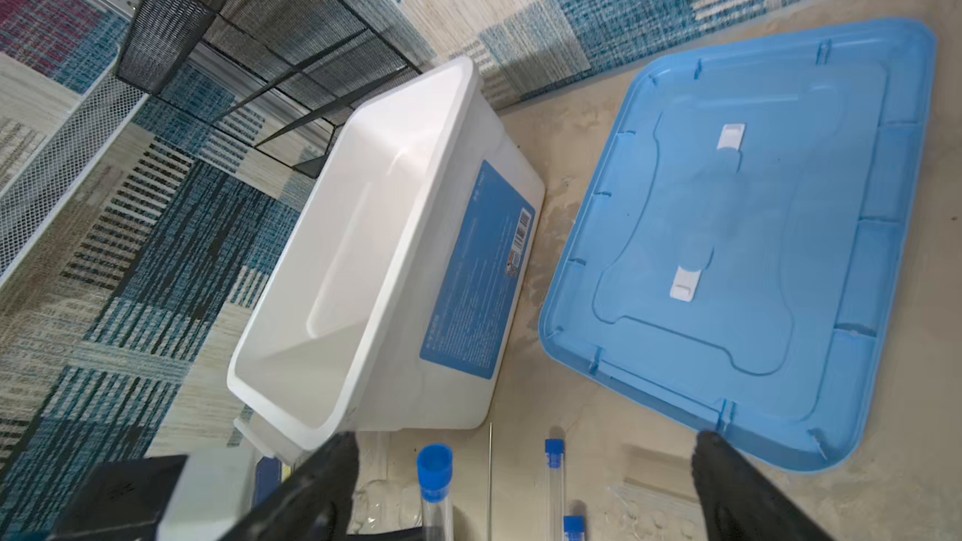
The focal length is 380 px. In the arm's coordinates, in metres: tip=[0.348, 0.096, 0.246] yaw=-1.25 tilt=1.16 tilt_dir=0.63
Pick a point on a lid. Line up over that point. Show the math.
Lid: at (722, 296)
Going straight down, the gripper lands at: (719, 489)
Error right in the image ≈ 0.038 m
Error up in the image ≈ 0.120 m
Image right, in the arm's axes = (cos(yaw), sin(yaw)) = (cos(-1.25), sin(-1.25)) = (0.315, -0.949)
Image up, in the arm's axes = (-sin(yaw), cos(yaw)) = (0.949, 0.315)
Move = error right * image right + error up * image up = 0.038 * (0.315, -0.949) + 0.120 * (0.949, 0.315) = (0.126, 0.002) m
New position = tip + move = (0.348, 0.096) + (0.126, 0.002) = (0.474, 0.098) m
Distance to move = sqrt(0.126^2 + 0.002^2) = 0.126 m
Lined up before moving (within 0.02 m)? 0.126 >= 0.02, so no
